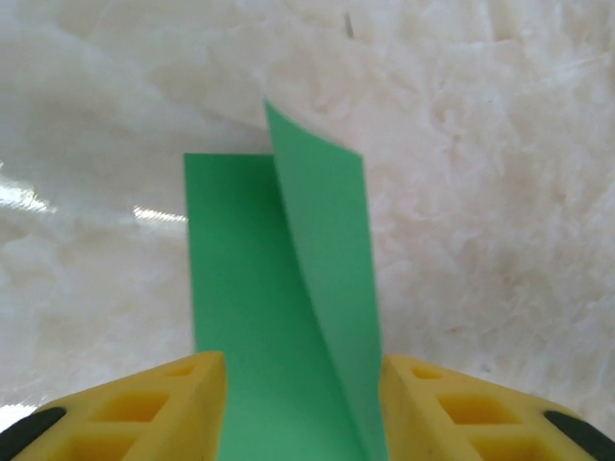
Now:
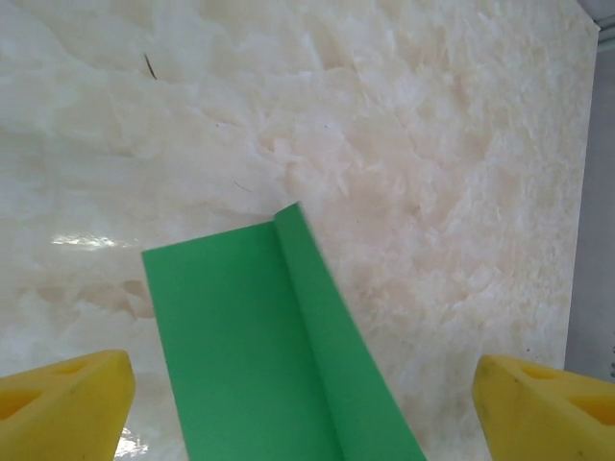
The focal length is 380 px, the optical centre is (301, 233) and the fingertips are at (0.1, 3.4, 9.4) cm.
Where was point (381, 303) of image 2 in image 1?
[521, 292]
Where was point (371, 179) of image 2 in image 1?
[525, 160]
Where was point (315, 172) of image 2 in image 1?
[477, 148]
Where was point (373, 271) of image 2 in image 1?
[517, 257]
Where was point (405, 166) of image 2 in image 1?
[557, 150]
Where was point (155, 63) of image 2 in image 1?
[354, 23]
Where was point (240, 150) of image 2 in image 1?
[416, 118]
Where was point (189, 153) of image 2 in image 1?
[374, 116]
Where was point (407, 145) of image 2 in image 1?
[562, 128]
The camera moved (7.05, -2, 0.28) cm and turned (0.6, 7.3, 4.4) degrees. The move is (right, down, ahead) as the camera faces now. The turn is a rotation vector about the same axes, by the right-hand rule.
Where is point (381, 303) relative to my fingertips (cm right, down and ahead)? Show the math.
Match in image 1: (521, 292)
Lens distortion: small
Corrected for the turn = (521, 292) rotated by (-0.6, -7.3, -4.4) degrees = (464, 278)
Shift in x = 464 - 381 = 83 px
Pixels from centre = 464 - 301 = 163 px
Depth = (focal length · move right - pixels from centre · move ahead) / shift = (380 · 7.05 - 163 · 0.28) / 83 = (2679 - 45.64) / 83 = 2633.36 / 83 = 31.7 cm
Right of the camera = (x - centre x) · depth / focal length = (381 - 301) · 31.7 / 380 = 6.7 cm
Down from the camera = (y - centre y) · depth / focal length = (303 - 233) · 31.7 / 380 = 5.8 cm
From the fingertips = (right, down, depth) - fingertips = (6.7, 5.8, 31.7) - (0.1, 3.4, 9.4) = (6.6, 2.4, 22.3) cm
Between the fingers? no
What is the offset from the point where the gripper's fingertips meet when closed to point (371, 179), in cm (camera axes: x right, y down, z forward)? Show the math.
Match in image 1: (525, 160)
Lens distortion: small
Corrected for the turn = (525, 160) rotated by (-0.6, -7.3, -4.4) degrees = (458, 154)
Shift in x = 458 - 371 = 87 px
Pixels from centre = 458 - 301 = 157 px
Depth = (focal length · move right - pixels from centre · move ahead) / shift = (380 · 7.05 - 157 · 0.28) / 87 = (2679 - 43.96) / 87 = 2635.04 / 87 = 30.3 cm
Right of the camera = (x - centre x) · depth / focal length = (371 - 301) · 30.3 / 380 = 5.6 cm
Down from the camera = (y - centre y) · depth / focal length = (179 - 233) · 30.3 / 380 = -4.3 cm
From the fingertips = (right, down, depth) - fingertips = (5.6, -4.3, 30.3) - (0.1, 3.4, 9.4) = (5.5, -7.7, 20.9) cm
Between the fingers? no
